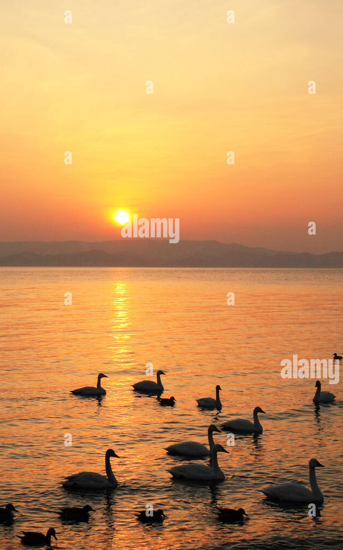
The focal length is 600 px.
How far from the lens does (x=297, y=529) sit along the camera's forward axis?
16.9m

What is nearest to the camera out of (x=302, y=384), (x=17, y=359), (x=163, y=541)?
(x=163, y=541)

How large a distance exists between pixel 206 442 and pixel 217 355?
76.4 feet

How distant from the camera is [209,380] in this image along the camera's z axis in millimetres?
37796

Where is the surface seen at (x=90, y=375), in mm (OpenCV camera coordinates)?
(-5308, 6556, 39176)

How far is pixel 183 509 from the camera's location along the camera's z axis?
1804 cm

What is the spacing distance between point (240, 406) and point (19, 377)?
1515 cm

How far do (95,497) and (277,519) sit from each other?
5.58 m

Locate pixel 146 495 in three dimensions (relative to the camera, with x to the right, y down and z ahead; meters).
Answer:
(-0.79, 6.89, 19.00)

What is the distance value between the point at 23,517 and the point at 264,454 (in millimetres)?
10014

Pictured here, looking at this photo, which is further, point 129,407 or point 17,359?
point 17,359

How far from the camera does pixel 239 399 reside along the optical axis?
32.8 metres

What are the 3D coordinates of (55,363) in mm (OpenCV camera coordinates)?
(-8420, 6472, 43473)

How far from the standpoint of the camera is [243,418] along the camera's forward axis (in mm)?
28733

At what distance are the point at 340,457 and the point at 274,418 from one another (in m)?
6.09

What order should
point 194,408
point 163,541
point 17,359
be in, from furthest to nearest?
point 17,359
point 194,408
point 163,541

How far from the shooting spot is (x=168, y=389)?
35361mm

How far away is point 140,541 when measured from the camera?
52.0ft

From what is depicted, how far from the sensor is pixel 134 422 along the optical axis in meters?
28.1

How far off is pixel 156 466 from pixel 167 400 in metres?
9.73

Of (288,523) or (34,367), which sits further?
(34,367)

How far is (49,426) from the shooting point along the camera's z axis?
26.8m

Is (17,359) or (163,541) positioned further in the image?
(17,359)
